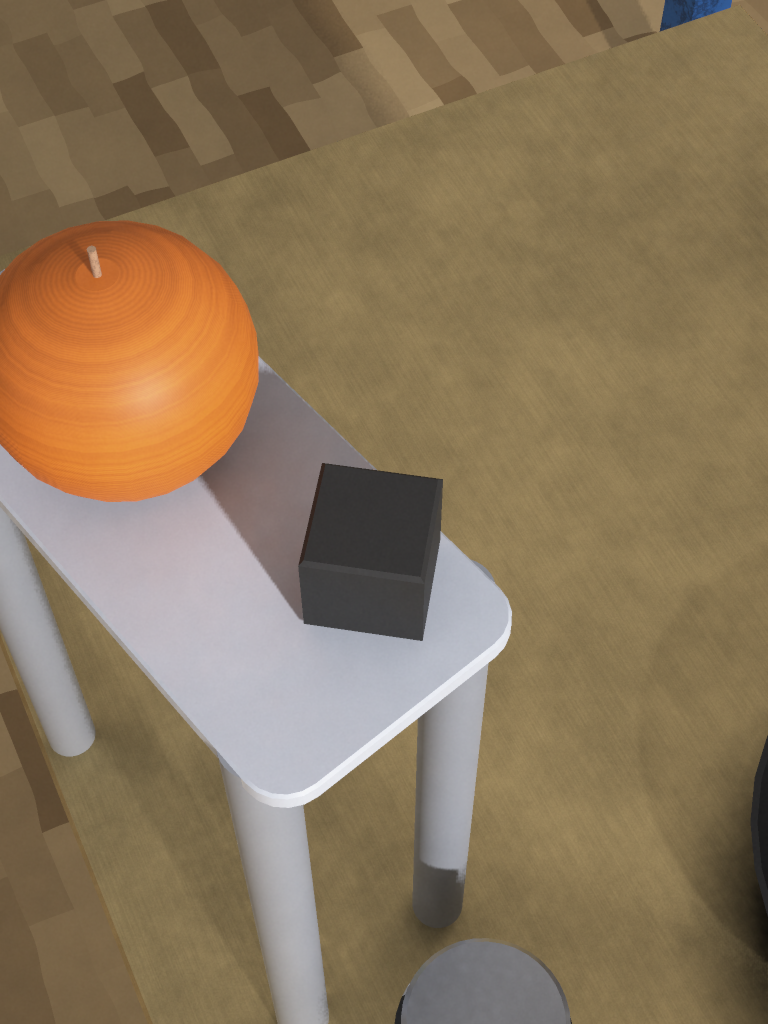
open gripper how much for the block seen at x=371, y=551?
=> ~39 millimetres
